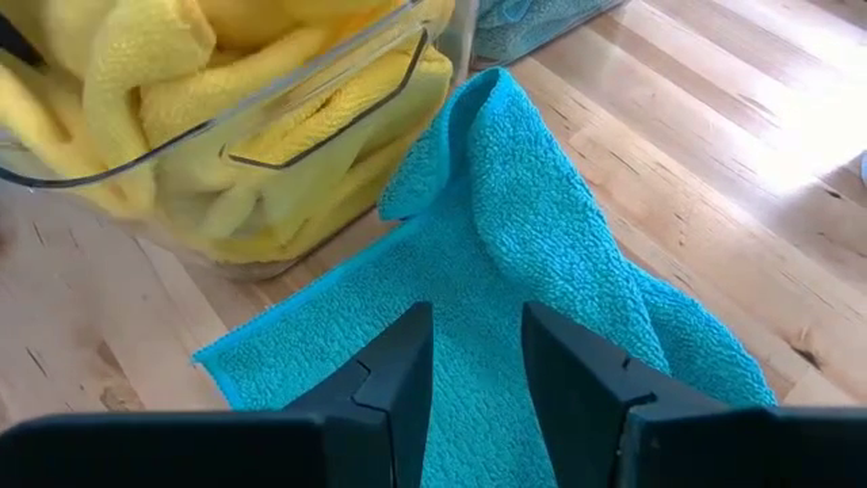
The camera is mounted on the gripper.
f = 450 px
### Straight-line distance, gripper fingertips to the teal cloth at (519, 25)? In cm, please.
21

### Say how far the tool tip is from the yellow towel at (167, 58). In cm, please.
10

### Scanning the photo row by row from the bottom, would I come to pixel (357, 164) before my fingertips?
no

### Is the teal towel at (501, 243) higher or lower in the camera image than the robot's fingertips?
higher

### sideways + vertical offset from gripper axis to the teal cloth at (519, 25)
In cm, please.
3 to the right / 9 up

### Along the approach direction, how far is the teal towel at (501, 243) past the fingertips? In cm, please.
8

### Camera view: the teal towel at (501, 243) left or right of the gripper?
right

